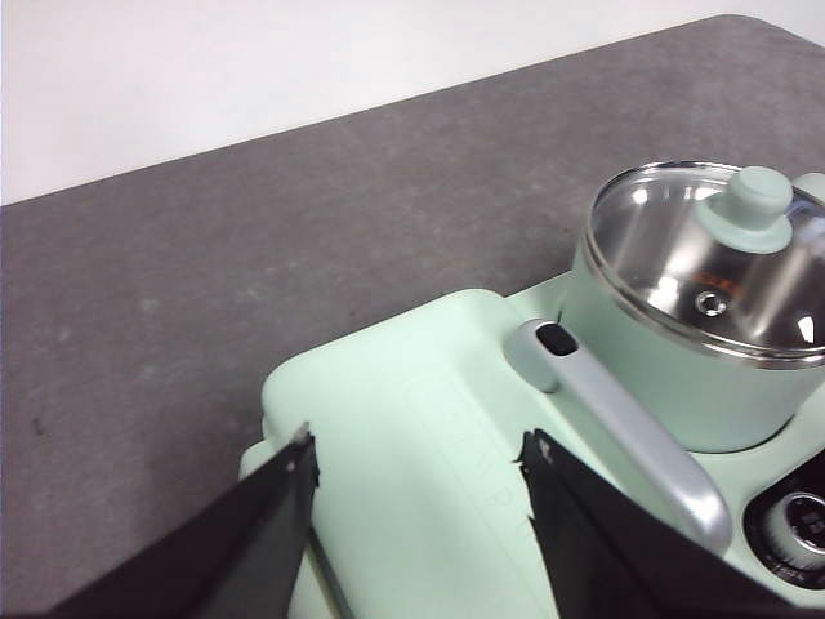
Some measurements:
Suppose a hand presses on the camera-view right side of the knob at (x=794, y=521) and shoves it sideways; will the knob at (x=794, y=521) go away from the gripper or toward the gripper? -> toward the gripper
Which is nearer to bumping into the top border of the picture: the lid at (x=709, y=250) or the knob at (x=794, y=521)? -> the lid
If you swept your eyes down from the top edge of the picture, which of the knob at (x=794, y=521) or the lid at (x=709, y=250) would you come to first? -> the lid
